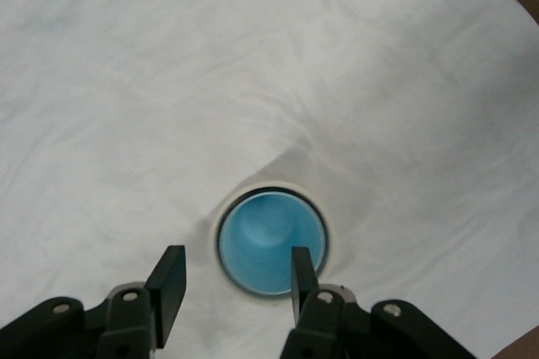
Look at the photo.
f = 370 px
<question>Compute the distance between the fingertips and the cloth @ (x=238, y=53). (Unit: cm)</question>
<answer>22.9 centimeters</answer>
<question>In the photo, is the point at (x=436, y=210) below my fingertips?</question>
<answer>no</answer>
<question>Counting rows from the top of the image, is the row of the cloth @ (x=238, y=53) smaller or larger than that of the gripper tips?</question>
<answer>smaller</answer>
